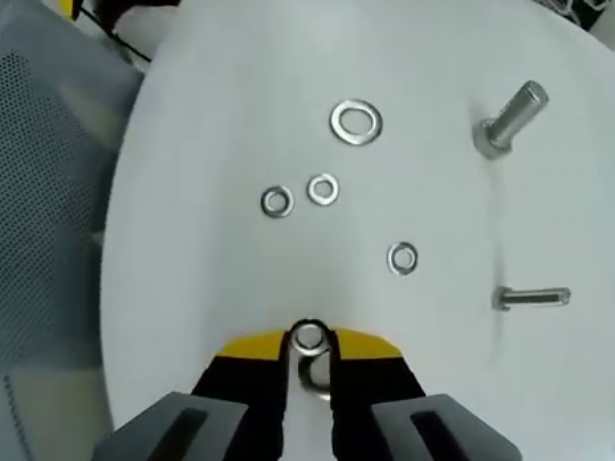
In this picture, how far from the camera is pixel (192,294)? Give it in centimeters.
~15.3cm
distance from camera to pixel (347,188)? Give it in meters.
~0.164m
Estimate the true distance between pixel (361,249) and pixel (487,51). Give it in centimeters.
~23.8cm
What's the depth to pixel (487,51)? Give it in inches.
~7.6in
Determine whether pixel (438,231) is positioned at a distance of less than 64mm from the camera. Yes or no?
no
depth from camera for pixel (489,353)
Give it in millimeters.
~140mm
